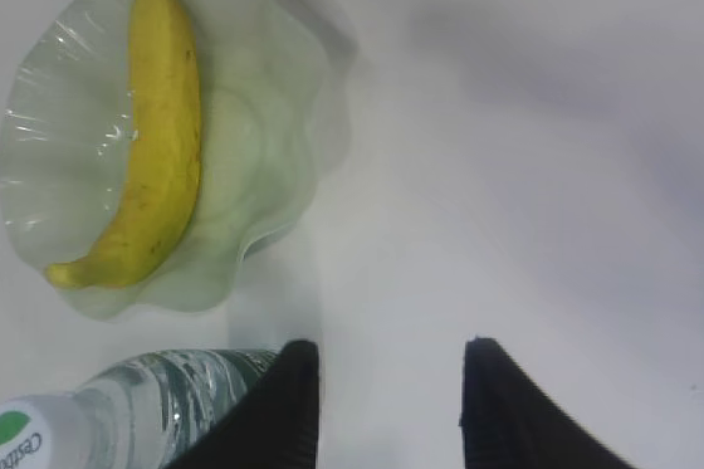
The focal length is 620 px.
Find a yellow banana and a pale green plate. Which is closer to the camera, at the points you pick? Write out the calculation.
Yellow banana: at (146, 228), depth ≈ 35.0 cm
Pale green plate: at (66, 135), depth ≈ 39.9 cm
Depths: 35.0 < 39.9
Answer: yellow banana
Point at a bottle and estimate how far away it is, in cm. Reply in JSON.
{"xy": [98, 439], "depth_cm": 20.6}
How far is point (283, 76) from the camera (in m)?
0.380
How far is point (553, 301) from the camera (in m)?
0.318
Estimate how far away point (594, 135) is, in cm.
32.7
